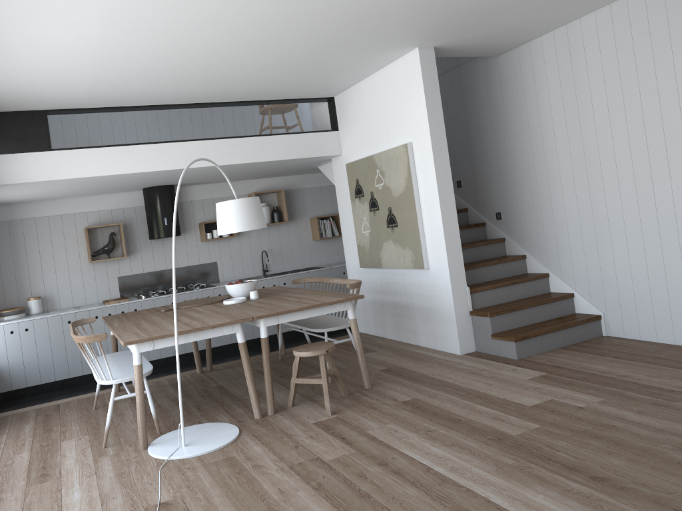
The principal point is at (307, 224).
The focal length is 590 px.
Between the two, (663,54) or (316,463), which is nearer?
(316,463)

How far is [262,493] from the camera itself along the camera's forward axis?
3.08 m

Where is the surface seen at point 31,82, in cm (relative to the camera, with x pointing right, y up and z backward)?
(-227, 117, -483)

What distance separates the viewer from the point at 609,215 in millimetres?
5151

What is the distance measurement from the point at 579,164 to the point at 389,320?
8.18 ft

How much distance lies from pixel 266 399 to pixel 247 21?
2755mm

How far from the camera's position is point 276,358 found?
6297 mm

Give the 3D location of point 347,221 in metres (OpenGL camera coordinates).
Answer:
(0.49, 0.03, -7.08)

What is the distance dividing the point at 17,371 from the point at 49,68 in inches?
151

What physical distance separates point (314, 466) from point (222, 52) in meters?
3.19

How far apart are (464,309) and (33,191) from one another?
4712 mm

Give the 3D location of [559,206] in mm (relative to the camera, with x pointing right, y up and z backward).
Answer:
(2424, 167, -5644)

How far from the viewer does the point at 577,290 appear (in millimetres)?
5576

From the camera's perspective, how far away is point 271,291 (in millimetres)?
5993

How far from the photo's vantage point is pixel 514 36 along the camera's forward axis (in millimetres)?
5473

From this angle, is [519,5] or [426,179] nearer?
[519,5]

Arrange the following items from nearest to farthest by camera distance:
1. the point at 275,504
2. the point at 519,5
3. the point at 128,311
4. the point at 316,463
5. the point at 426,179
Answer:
the point at 275,504
the point at 316,463
the point at 519,5
the point at 426,179
the point at 128,311

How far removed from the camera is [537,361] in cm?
482

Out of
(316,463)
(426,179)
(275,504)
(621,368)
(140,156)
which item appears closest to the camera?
(275,504)

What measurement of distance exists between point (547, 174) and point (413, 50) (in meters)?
1.78

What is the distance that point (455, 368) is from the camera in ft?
16.3

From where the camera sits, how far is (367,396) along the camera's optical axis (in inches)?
177

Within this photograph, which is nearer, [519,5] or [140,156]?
[519,5]
